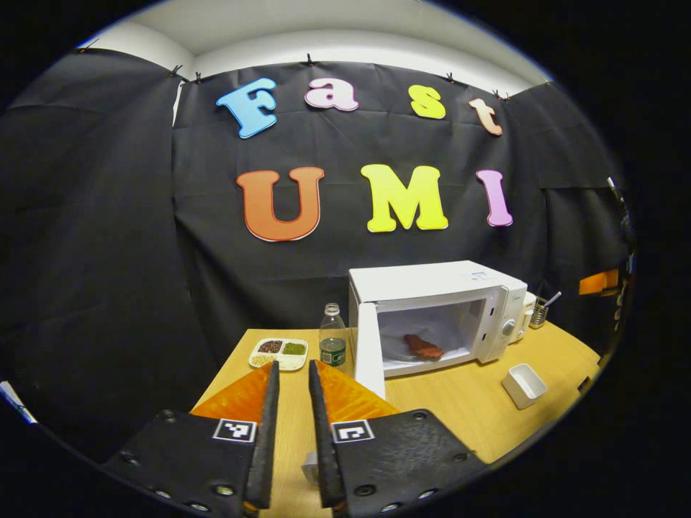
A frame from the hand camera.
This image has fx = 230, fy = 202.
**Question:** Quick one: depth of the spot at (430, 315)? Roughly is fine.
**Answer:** Looks like 28in.

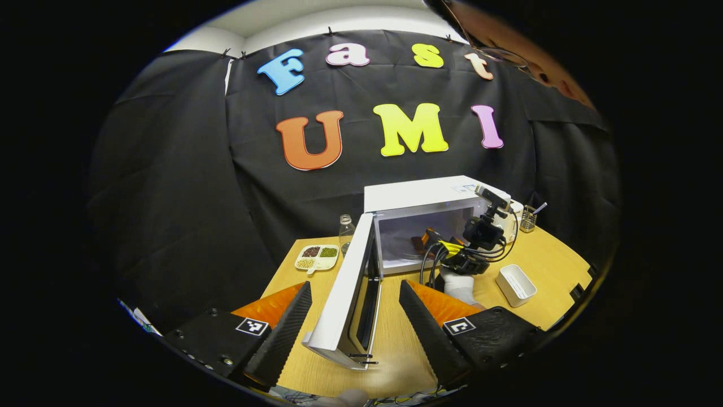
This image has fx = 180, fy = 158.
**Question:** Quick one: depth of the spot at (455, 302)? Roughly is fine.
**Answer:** Looks like 4in.

